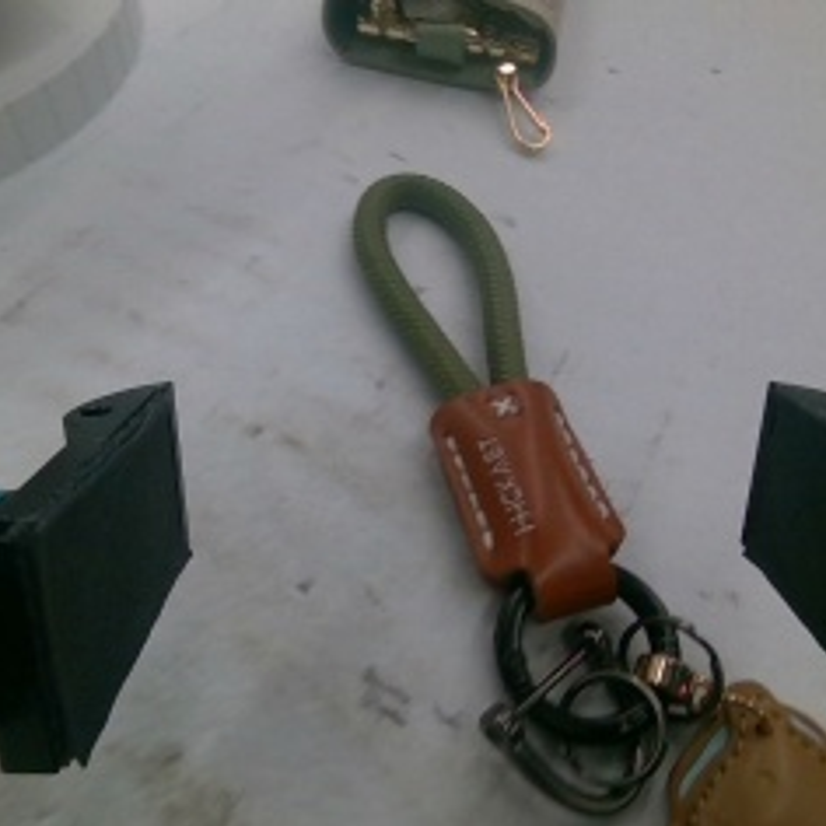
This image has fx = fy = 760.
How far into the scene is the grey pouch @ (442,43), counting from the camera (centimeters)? Estimated at 19.6 centimeters.
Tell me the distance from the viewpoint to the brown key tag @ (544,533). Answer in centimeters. Around 11.6 centimeters.
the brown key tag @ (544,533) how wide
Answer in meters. Just about 0.023 meters.
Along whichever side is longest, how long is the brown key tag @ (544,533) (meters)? I make the brown key tag @ (544,533) about 0.040 meters.
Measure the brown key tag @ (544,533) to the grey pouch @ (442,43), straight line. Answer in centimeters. It's about 14.0 centimeters.
